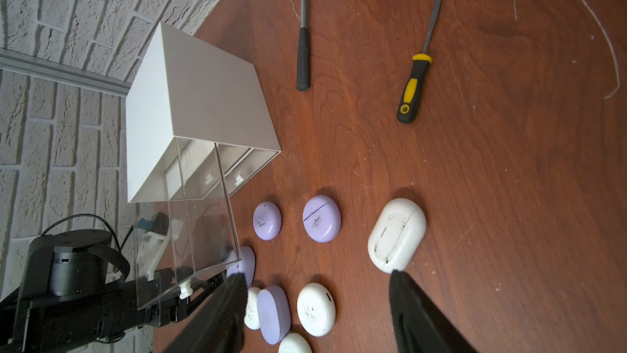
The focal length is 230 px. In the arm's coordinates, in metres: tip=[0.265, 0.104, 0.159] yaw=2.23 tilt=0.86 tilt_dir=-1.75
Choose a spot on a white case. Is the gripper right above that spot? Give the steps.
White case: pixel (396, 234)
Spot straight below the gripper: (416, 236)
Error right in the image ≈ -0.016 m
Error up in the image ≈ 0.001 m
Image right, in the arm's axes = (cos(yaw), sin(yaw)) = (cos(2.23), sin(2.23)) = (-0.612, 0.790)
Image up, in the arm's axes = (-sin(yaw), cos(yaw)) = (-0.790, -0.612)
Move = error right * image right + error up * image up = -0.016 * (-0.612, 0.790) + 0.001 * (-0.790, -0.612) = (0.009, -0.013) m
New position = tip + move = (0.265, 0.104) + (0.009, -0.013) = (0.274, 0.091) m
Length of the move = sqrt(0.009^2 + (-0.013)^2) = 0.016 m
Lined up (within 0.02 m)? 0.016 < 0.02, so yes
